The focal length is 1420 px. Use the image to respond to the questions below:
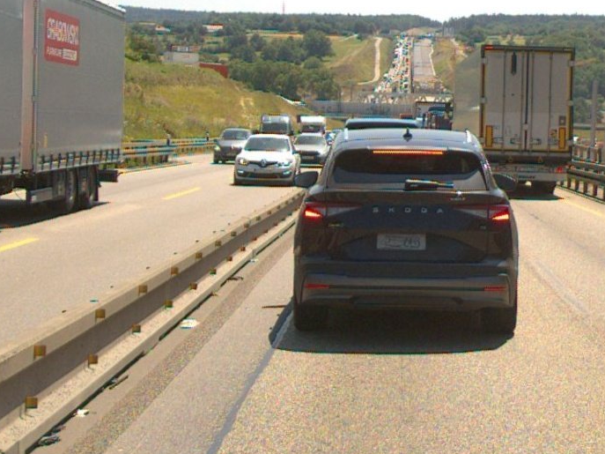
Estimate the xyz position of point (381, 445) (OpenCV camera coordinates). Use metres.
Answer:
(0.40, 1.05, 7.21)

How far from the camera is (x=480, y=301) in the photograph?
10.4 m

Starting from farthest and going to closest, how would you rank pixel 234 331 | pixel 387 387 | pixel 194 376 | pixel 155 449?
pixel 234 331
pixel 194 376
pixel 387 387
pixel 155 449

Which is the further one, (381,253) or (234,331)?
(234,331)

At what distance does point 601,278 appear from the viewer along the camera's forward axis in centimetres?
1635

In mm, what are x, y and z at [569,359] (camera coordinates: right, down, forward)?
(1928, 915, 10210)

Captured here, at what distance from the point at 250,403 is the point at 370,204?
8.22 feet

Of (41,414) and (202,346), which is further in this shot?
(202,346)

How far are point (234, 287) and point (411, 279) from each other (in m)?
4.80

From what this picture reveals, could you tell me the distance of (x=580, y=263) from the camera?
1833 cm

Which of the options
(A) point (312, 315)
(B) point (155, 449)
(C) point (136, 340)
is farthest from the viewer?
(A) point (312, 315)

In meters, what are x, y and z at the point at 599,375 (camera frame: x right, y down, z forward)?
(1.97, 0.94, 9.40)

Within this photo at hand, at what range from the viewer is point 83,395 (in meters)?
8.20

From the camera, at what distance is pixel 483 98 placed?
127ft

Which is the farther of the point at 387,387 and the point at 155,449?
the point at 387,387

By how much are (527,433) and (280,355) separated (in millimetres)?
3112

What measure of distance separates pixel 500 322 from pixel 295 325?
174 centimetres

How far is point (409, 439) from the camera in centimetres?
739

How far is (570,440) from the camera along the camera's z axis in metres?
7.45

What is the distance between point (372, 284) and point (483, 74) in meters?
28.7

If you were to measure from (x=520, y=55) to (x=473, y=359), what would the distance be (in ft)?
96.0

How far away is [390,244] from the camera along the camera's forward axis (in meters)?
10.5

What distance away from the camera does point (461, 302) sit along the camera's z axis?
1053 centimetres
